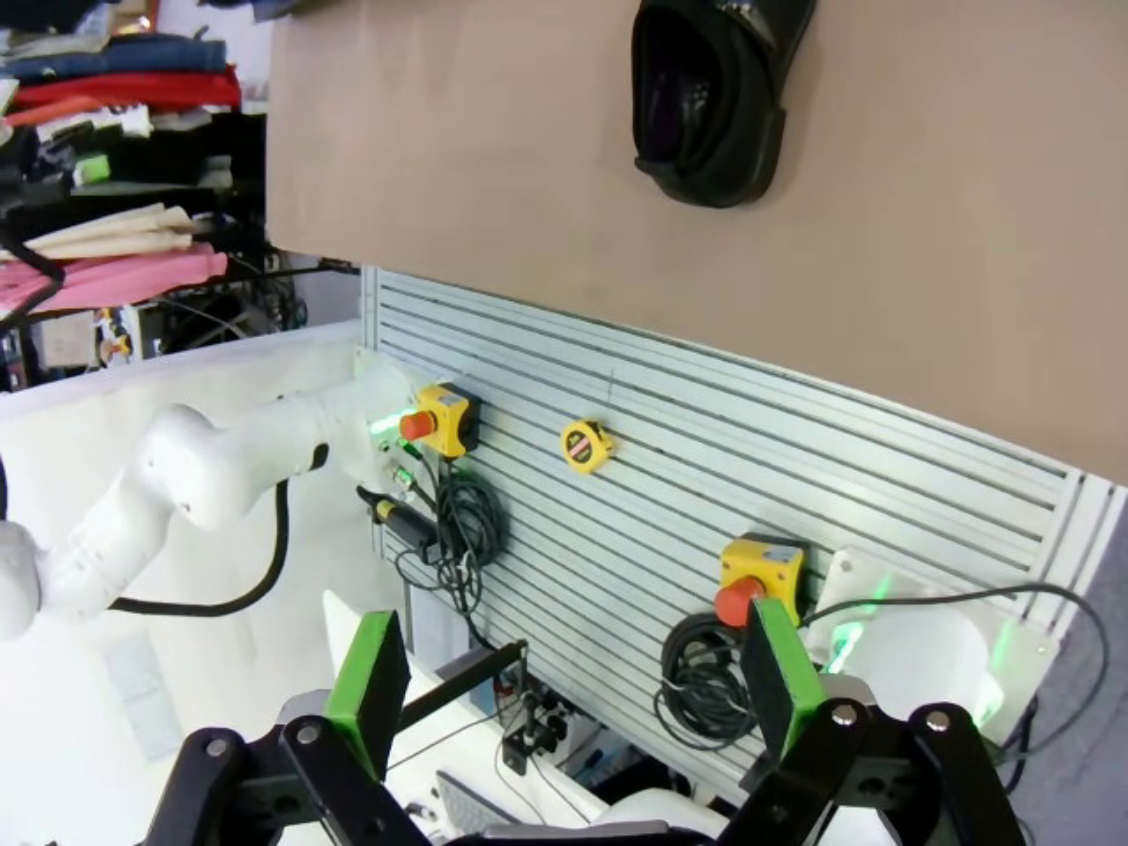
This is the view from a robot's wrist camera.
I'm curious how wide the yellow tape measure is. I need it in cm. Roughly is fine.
6 centimetres
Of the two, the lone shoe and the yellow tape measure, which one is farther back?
the yellow tape measure
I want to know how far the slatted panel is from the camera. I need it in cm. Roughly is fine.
65 centimetres
